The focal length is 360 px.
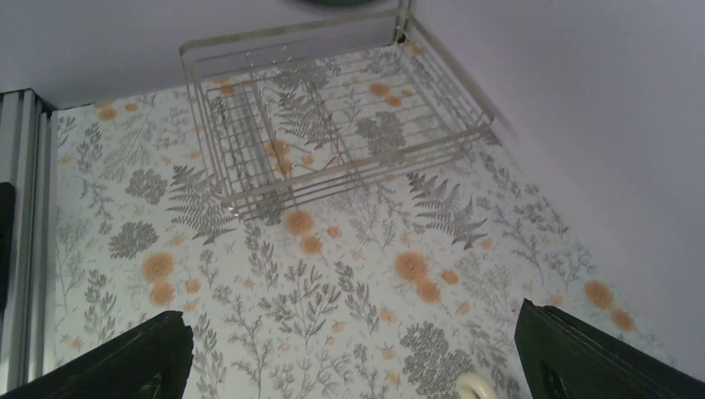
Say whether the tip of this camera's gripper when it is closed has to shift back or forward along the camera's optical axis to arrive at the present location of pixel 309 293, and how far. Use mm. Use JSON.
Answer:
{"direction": "forward", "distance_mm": 373}

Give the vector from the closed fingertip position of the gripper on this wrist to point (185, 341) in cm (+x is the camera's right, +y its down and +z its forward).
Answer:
(-4.7, 0.3, -0.1)

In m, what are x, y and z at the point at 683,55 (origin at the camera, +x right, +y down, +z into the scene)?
(0.331, -0.148, 0.356)

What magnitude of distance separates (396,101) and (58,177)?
568 mm

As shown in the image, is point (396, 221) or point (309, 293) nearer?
point (309, 293)

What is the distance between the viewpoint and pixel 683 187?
0.389 meters

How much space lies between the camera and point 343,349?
1.421ft

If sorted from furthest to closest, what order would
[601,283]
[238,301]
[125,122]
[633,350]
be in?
1. [125,122]
2. [601,283]
3. [238,301]
4. [633,350]

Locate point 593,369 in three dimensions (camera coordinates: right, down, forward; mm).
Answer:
(48, 33, 71)

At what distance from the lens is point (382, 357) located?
1.415 feet

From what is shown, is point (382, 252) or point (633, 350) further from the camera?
point (382, 252)

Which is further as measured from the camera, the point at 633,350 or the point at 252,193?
the point at 252,193

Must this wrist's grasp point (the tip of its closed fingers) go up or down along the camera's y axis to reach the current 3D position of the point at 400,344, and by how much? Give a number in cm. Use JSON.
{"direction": "down", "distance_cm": 14.1}

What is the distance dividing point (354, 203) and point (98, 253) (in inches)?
14.11

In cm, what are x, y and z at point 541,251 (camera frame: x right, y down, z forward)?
(27.7, 7.2, 52.5)

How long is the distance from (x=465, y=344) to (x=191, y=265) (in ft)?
1.215

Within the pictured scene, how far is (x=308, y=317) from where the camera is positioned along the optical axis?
45.0cm

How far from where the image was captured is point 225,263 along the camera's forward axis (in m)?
0.481

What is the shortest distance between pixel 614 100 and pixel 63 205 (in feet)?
2.472

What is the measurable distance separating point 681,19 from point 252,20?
0.628 m

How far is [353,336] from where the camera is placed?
0.443m

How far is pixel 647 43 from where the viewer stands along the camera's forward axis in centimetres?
38.2

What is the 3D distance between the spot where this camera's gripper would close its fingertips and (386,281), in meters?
0.397

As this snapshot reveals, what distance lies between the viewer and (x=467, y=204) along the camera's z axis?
56.1 cm

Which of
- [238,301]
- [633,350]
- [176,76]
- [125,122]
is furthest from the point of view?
[176,76]

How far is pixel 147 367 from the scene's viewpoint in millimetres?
77

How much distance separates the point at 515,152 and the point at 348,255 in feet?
1.140
